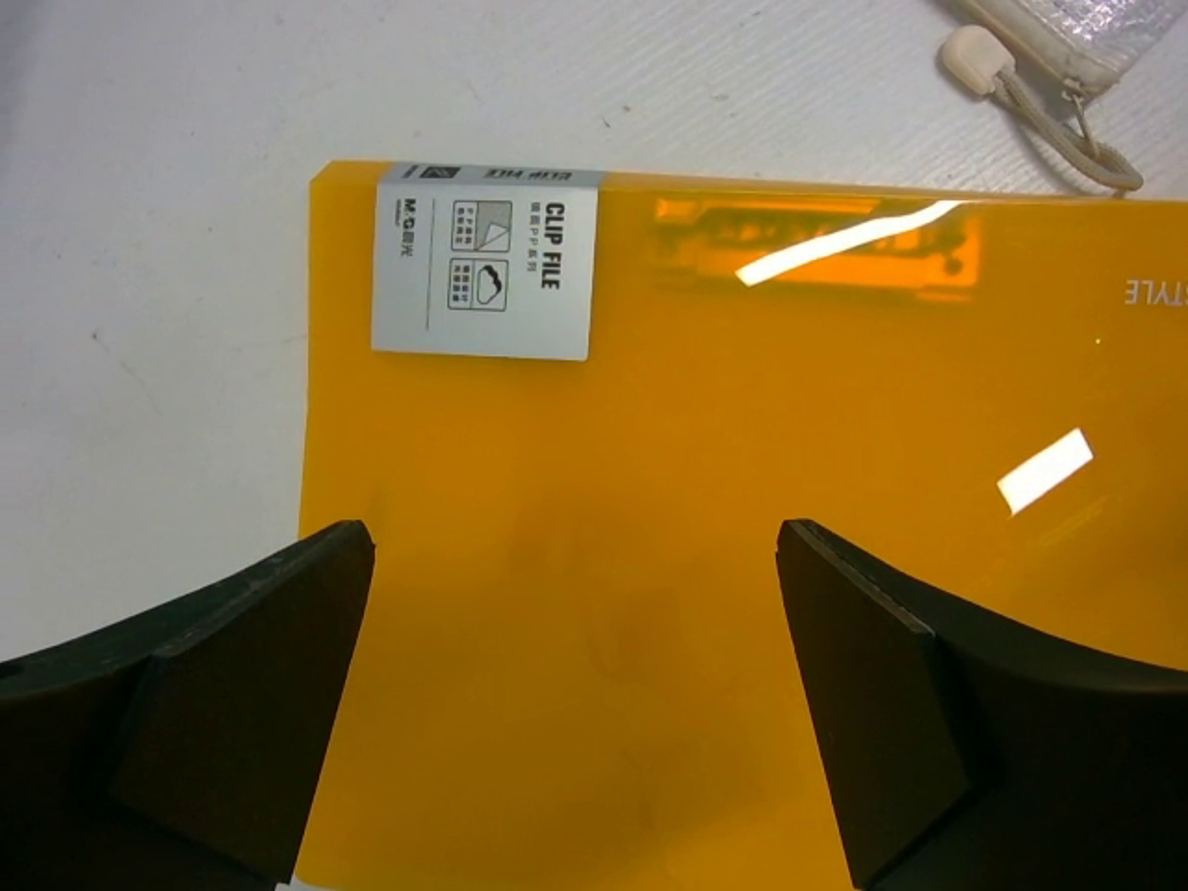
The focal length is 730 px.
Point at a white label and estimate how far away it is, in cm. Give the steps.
Position in the image: (485, 249)
Opposite edges: (376, 256), (593, 266)
Size in the image = √((593 − 376)² + (266 − 256)²) = 217 px
True size ≈ 6.9 cm
Depth = focal length × true size / size in the image = 730 × 6.9 / 217 = 23.2 cm
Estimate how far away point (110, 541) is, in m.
0.254
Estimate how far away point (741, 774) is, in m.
0.225
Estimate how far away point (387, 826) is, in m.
0.240
